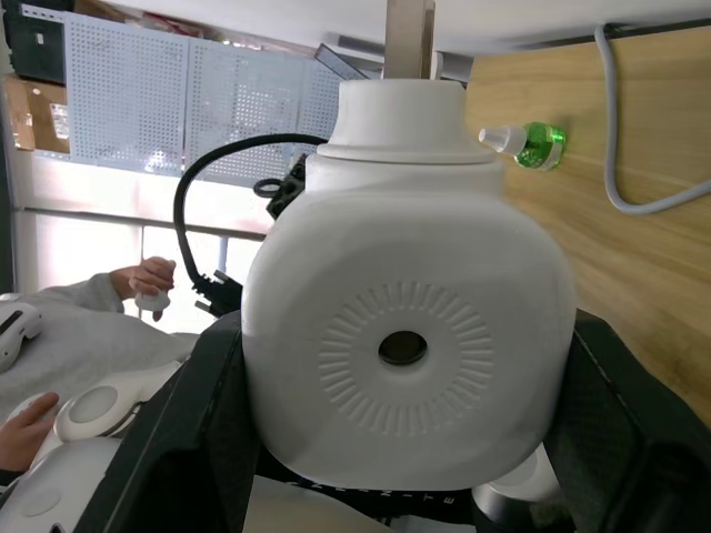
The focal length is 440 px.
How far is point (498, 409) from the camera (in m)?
0.07
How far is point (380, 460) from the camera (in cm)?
8.0
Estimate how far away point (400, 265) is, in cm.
6.7
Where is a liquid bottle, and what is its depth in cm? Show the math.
Pixel: (537, 143)
Opposite edges: (480, 134), (562, 150)
Span in pixels = √((562 − 480)² + (150 − 134)²) = 84 px
Physical span ≈ 7.8 cm
Distance = focal length × physical span ÷ span in pixels = 440 × 7.8 ÷ 84 = 40.9 cm
